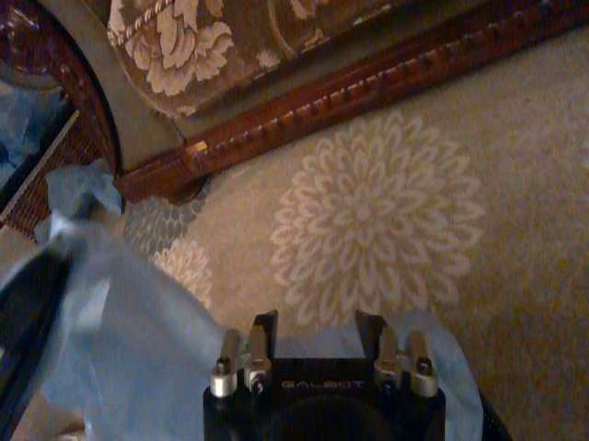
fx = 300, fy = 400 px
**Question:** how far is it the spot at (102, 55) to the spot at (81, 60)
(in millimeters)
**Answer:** 47 mm

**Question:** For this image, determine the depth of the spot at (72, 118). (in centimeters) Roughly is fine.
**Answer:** 112 cm

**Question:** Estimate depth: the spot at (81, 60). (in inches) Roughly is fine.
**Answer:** 24 in

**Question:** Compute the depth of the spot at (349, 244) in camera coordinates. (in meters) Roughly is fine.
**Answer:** 0.63 m

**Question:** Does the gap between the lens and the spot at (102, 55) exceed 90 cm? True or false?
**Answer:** False

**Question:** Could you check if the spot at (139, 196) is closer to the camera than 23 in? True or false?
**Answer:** False

